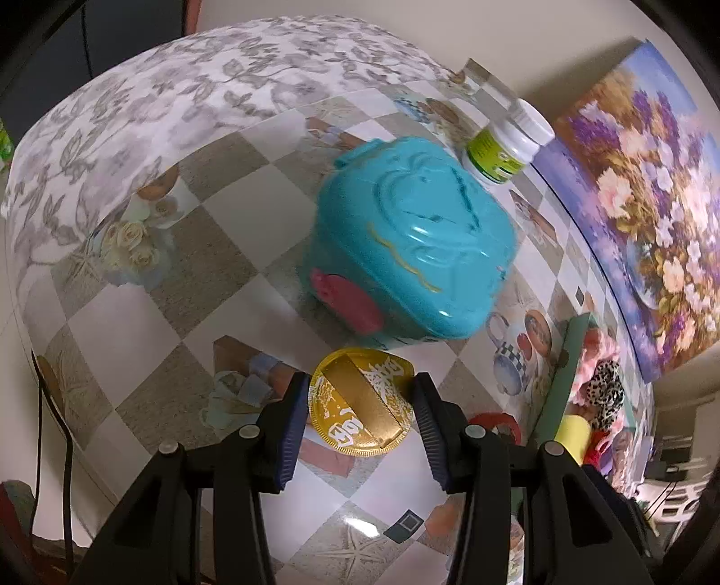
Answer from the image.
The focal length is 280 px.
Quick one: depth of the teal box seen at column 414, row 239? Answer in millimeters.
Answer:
89
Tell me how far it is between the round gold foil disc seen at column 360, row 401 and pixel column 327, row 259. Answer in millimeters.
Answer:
61
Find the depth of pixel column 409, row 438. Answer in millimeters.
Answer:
160
